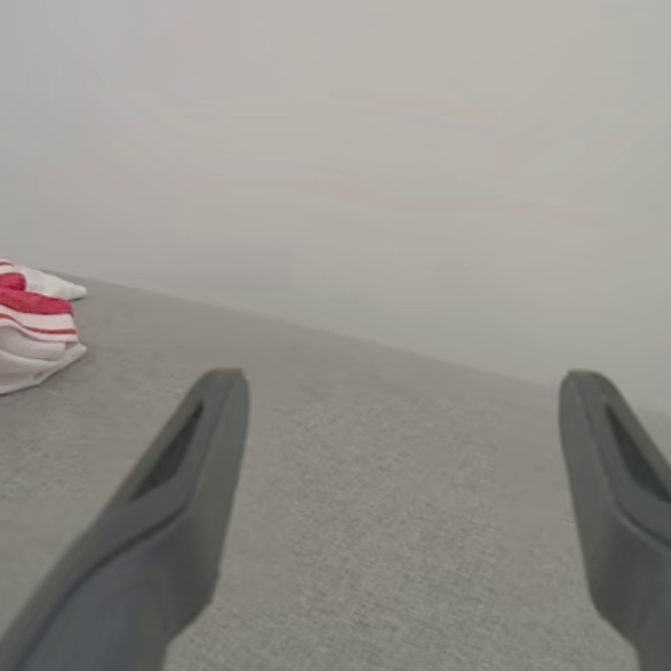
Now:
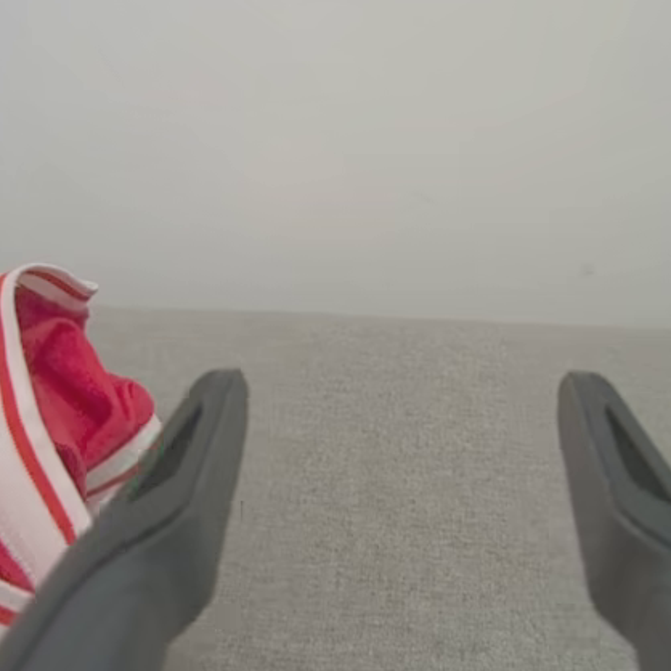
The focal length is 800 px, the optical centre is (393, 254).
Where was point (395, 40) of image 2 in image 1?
out of view
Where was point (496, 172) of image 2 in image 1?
out of view
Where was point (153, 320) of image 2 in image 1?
hidden
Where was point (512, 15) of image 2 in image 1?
out of view
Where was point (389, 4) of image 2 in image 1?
out of view
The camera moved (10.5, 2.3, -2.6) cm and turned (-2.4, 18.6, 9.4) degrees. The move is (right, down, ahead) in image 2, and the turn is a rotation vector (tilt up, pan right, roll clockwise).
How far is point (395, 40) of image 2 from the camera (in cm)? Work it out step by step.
Same point in image 1: out of view, so can't triangulate
Estimated depth ≈ 58.9 cm
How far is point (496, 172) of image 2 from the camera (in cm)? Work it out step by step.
Same point in image 1: out of view, so can't triangulate
Estimated depth ≈ 62.6 cm
